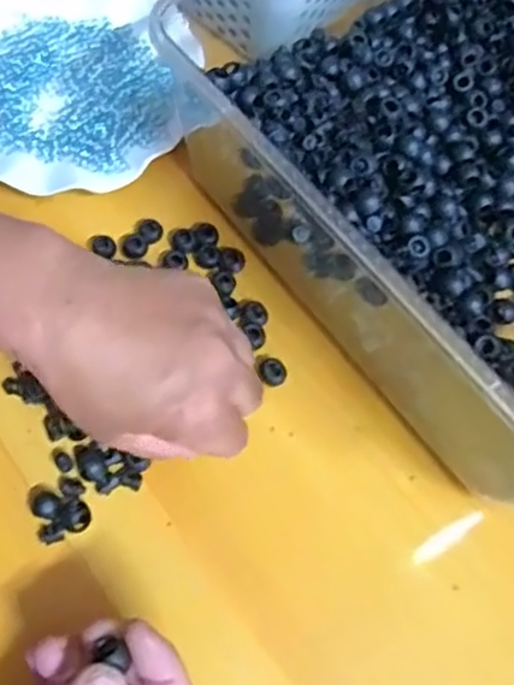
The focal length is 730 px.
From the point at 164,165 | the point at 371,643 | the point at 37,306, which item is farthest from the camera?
the point at 164,165

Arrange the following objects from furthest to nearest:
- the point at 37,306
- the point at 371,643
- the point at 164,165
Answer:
the point at 164,165
the point at 371,643
the point at 37,306

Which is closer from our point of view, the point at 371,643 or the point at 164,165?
the point at 371,643

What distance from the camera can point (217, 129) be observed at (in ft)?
1.464

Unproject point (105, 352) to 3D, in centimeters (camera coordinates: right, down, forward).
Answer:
(-6.6, 0.3, 31.8)

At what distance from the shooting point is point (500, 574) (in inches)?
15.38

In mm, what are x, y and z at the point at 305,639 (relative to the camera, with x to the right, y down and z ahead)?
(19, 137, 393)

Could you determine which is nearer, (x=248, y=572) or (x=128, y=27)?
(x=248, y=572)

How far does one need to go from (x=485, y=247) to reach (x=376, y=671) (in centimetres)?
23.1

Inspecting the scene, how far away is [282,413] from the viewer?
425mm

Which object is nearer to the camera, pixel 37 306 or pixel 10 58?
pixel 37 306

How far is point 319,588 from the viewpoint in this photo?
0.399 m

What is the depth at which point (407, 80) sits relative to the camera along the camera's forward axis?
45.7 centimetres

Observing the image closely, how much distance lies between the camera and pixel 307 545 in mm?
403

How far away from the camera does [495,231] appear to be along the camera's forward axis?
1.526 ft

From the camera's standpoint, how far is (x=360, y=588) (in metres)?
0.397

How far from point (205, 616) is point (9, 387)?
0.154m

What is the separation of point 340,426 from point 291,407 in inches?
1.06

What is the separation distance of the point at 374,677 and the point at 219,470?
0.113 metres

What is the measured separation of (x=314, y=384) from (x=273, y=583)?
4.04 inches

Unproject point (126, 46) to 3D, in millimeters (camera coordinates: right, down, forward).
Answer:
(-89, -205, 474)

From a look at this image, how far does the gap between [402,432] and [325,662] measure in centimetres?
11.6

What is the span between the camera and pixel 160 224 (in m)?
0.447
